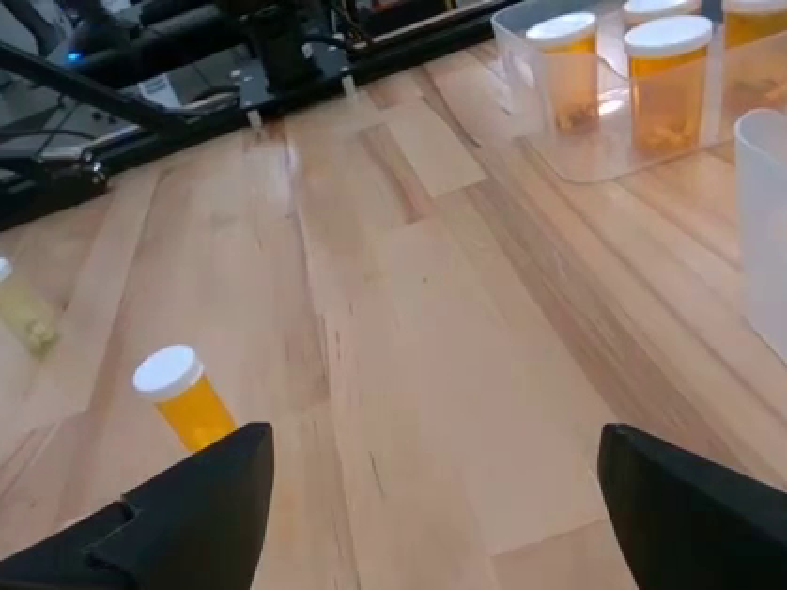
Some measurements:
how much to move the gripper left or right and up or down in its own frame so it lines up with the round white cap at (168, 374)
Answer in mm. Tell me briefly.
Move the gripper 96 mm left and 40 mm down.

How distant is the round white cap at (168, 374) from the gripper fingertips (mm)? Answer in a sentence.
The distance from the fingertips to the round white cap at (168, 374) is 160 mm.

